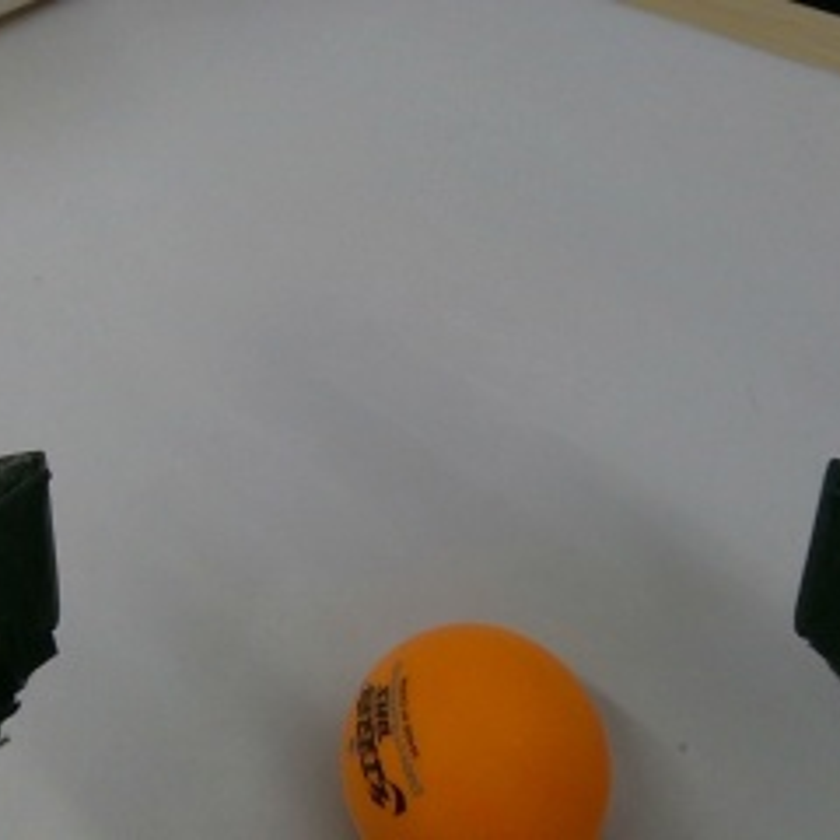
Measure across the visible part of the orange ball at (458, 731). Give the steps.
True size ≈ 3.7 cm
Opposite edges: (344, 731), (603, 731)
Apparent size = 603 - 344 = 259 px
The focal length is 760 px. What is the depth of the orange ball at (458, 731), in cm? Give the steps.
Depth = focal length · true size / apparent size = 760 · 3.7 / 259 = 10.9 cm
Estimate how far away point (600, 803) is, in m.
0.10
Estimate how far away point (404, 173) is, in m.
0.23
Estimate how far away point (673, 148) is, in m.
0.23
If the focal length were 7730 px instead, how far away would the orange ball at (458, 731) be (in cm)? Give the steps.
Depth = focal length · true size / apparent size = 7730 · 3.7 / 259 = 110.4 cm
